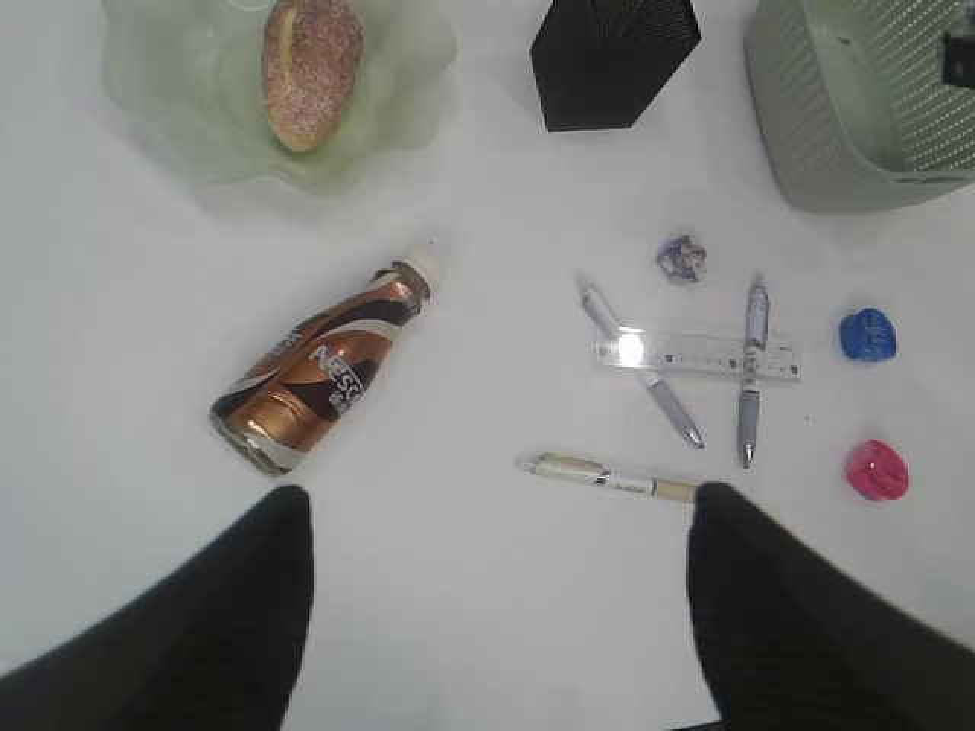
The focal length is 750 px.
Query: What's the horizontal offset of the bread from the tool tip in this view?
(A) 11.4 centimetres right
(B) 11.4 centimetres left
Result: B
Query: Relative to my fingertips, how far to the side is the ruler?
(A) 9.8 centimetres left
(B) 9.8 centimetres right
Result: B
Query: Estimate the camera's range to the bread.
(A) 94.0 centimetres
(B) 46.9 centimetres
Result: B
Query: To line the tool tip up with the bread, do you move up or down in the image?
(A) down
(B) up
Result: B
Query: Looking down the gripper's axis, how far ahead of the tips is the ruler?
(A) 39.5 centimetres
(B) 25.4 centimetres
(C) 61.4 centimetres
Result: A
